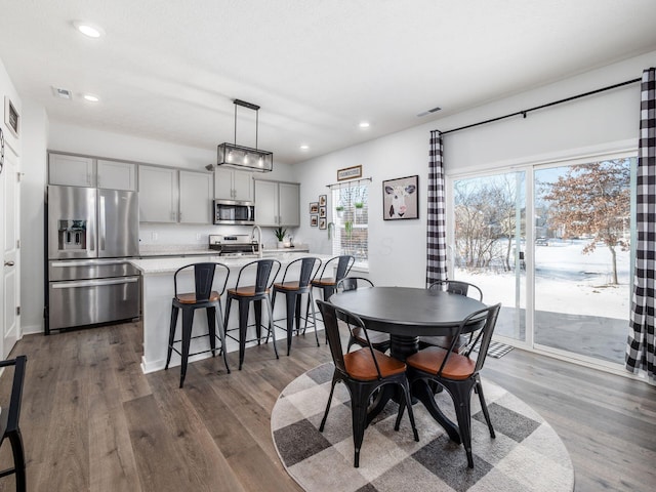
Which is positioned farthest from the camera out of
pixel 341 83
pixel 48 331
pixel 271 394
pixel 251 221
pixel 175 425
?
pixel 251 221

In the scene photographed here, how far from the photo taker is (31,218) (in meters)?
3.95

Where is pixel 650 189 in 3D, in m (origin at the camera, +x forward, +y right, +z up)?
(2.62, 2.63, 0.46)

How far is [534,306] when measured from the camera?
3480 mm

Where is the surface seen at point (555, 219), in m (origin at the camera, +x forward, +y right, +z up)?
(3.33, 2.36, 0.27)

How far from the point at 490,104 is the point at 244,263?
3327mm

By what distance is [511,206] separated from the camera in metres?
3.66

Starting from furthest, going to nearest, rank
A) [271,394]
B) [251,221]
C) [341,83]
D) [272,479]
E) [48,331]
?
[251,221] > [48,331] > [341,83] > [271,394] > [272,479]

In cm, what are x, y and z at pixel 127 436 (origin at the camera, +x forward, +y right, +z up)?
(202, -126, -120)

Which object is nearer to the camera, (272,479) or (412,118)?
(272,479)

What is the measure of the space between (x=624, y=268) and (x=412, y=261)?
7.22 feet

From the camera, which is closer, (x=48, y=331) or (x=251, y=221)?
(x=48, y=331)

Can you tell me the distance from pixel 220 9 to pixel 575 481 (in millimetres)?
3515

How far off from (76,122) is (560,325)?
655cm

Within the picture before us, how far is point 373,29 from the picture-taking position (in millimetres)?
2420

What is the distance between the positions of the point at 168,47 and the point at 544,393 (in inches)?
162

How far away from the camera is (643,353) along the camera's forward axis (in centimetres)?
269

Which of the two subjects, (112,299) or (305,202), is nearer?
(112,299)

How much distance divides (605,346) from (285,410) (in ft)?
10.1

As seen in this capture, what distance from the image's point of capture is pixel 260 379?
278cm

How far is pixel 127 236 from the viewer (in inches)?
176

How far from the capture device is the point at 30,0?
2.12 meters

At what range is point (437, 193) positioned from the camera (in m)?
4.09
